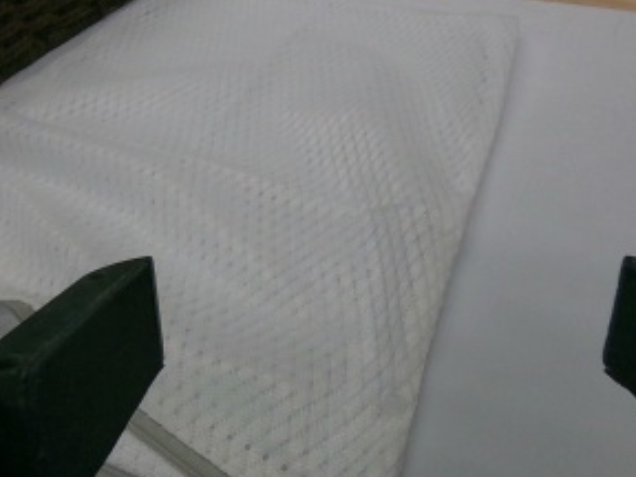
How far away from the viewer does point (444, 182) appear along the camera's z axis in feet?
0.71

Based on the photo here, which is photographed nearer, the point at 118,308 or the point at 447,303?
the point at 118,308

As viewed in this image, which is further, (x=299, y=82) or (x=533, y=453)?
(x=299, y=82)

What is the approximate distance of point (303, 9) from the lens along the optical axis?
1.121 feet

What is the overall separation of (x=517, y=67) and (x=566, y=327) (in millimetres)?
176

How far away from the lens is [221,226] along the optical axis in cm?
20.7

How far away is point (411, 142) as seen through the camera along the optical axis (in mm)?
237

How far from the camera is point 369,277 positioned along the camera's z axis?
0.608ft

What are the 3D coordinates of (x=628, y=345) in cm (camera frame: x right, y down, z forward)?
(5.3, 1.8, 7.9)

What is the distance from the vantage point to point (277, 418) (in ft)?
0.50

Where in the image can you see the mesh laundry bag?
[237,199]

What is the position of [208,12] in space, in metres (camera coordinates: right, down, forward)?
(-0.078, -0.163, 0.349)

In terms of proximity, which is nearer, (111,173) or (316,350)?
(316,350)

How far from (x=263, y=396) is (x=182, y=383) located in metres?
0.03

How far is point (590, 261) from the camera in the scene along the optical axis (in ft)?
0.61

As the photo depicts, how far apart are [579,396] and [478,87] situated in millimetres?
176

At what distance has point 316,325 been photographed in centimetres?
17.4

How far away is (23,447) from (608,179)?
0.23m
